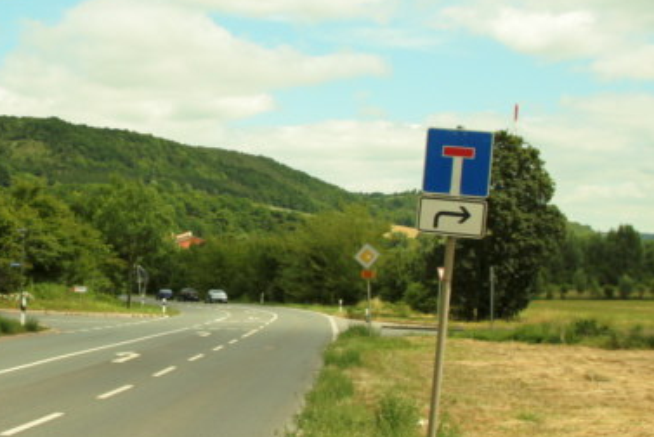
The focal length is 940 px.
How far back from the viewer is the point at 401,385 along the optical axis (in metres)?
18.8

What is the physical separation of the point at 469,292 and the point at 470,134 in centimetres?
5249

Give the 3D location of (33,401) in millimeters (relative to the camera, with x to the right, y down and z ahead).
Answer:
(-4595, 2895, 14182)

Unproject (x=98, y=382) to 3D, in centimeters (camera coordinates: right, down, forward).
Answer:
(-443, 320, 1772)

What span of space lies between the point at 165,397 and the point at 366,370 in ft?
24.7

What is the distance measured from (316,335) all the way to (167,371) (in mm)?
20213

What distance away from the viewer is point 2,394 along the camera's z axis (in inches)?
588

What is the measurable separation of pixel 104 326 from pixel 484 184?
117 feet

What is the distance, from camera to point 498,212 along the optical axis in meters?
61.0

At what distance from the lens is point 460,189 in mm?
9941

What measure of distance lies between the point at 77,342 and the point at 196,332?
10.4 metres

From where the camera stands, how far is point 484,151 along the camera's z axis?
992cm

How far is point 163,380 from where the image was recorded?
1882 centimetres

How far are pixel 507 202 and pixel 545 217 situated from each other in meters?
2.93

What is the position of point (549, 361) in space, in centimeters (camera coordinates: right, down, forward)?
(624, 415, 2873)

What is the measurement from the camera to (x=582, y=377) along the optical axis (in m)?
23.5

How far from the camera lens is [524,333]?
133ft

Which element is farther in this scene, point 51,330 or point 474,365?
point 51,330

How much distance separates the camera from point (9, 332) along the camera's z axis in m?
34.8
